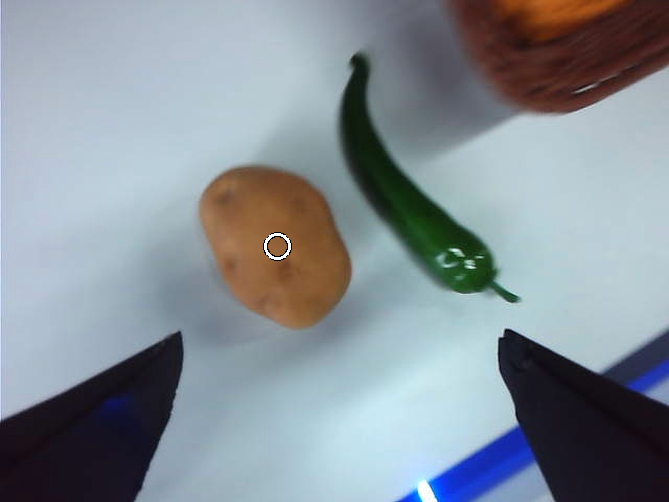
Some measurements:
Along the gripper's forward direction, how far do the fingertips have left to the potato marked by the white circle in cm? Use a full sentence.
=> Ignoring sideways offset, the potato marked by the white circle is ahead of the fingertips along the gripper's pointing direction by 9.0cm.
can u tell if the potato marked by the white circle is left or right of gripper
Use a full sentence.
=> To reach the potato marked by the white circle, the hand has to go left.
